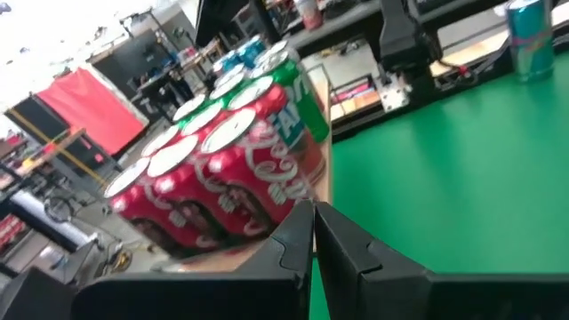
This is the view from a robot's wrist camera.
Operator: Checking: how far is the red cans at column 222, row 178 from my camera right now in centimeters?
Robot: 23.5 centimeters
Operator: i need the depth for the lone can at column 532, row 40
Give it in centimeters.
Robot: 44.1 centimeters
Operator: Would pixel column 463, row 189 be farther from the viewpoint than pixel column 115, row 122? Write 1 for yes and 0 for no.
Robot: 0
